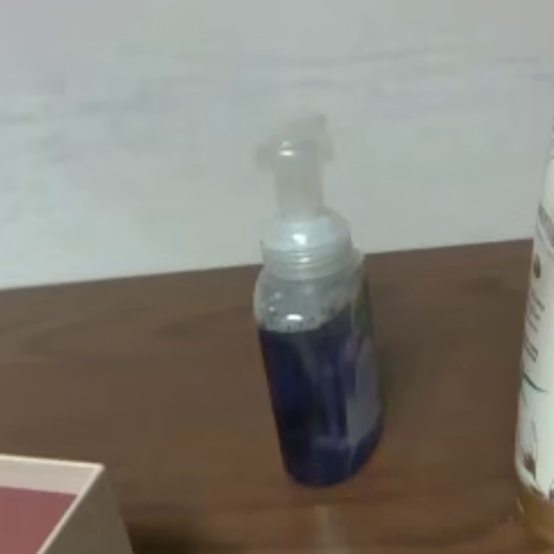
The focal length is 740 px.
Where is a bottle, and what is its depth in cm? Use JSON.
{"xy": [313, 304], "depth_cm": 32.6}
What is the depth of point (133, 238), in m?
0.590
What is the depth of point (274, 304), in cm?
33.1
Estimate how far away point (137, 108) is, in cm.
53.6
